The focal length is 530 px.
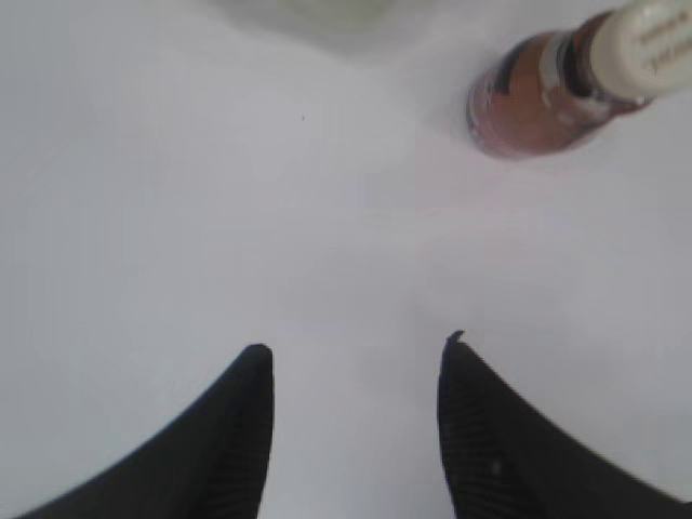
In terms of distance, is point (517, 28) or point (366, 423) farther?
point (366, 423)

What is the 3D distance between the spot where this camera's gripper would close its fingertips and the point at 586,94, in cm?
13.3

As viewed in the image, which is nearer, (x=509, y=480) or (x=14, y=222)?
(x=509, y=480)

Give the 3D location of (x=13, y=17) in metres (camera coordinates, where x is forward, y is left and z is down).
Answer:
(0.323, 0.200, -0.135)

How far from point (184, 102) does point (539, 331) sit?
26.0 centimetres

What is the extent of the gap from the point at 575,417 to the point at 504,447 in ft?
0.98

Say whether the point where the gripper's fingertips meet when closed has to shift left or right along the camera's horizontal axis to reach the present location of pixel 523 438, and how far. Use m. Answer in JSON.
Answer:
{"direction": "right", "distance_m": 0.024}

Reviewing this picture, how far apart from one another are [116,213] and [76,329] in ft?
0.26

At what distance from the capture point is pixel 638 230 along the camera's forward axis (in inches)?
12.79

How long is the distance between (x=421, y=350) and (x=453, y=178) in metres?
0.11

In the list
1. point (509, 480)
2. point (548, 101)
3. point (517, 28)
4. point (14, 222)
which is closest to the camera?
point (509, 480)

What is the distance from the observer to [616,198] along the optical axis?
323mm

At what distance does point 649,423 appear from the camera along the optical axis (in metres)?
0.34

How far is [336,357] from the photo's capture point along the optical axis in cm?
33.9

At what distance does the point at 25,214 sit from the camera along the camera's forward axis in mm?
336

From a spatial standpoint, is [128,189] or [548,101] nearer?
[548,101]

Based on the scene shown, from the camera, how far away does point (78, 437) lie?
1.149 feet

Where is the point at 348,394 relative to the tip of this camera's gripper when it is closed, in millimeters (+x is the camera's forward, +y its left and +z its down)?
(221, 1, 66)

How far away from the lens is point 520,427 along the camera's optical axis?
0.273 ft

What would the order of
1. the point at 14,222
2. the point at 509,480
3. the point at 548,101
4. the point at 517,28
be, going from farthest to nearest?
1. the point at 14,222
2. the point at 517,28
3. the point at 548,101
4. the point at 509,480

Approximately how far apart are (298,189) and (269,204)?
0.81 inches

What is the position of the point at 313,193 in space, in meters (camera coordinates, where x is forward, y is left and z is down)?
(0.329, 0.020, -0.030)

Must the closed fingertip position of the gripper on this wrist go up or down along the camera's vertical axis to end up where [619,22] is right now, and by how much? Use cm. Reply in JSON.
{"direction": "up", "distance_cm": 9.9}

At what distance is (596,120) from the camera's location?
20.5cm

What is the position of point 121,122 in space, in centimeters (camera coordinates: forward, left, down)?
(32.8, 13.7, -7.3)

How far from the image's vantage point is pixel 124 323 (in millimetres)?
341

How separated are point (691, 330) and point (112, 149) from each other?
1.223 ft
